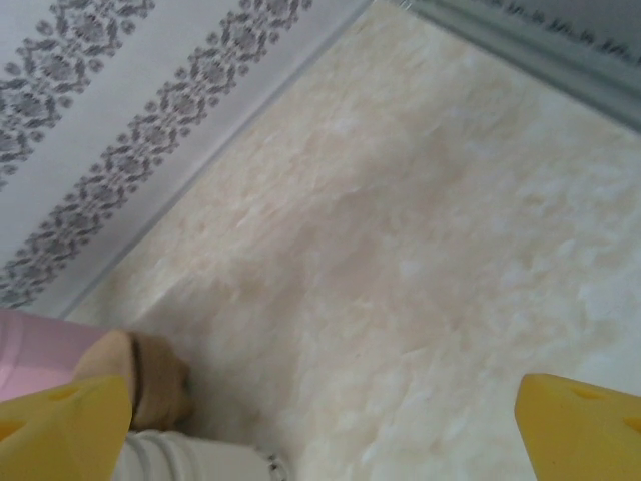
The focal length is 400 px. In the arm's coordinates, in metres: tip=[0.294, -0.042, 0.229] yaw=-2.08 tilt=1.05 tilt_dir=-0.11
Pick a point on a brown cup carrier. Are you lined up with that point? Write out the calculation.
Brown cup carrier: pixel (150, 376)
Spot straight below the gripper: (506, 426)
Gap right in the image: about -0.281 m
Gap up in the image: about 0.047 m
Image right, in the arm's axes = (cos(yaw), sin(yaw)) = (cos(-2.08), sin(-2.08)) = (-0.487, -0.873)
Image up, in the arm's axes = (-sin(yaw), cos(yaw)) = (0.873, -0.487)
Move = gap right * image right + gap up * image up = -0.281 * (-0.487, -0.873) + 0.047 * (0.873, -0.487) = (0.178, 0.222) m
Goal = tip + move = (0.294, -0.042) + (0.178, 0.222) = (0.472, 0.180) m
Length of the move = sqrt(0.178^2 + 0.222^2) = 0.285 m
Lined up (within 0.02 m)? 0.285 >= 0.02, so no
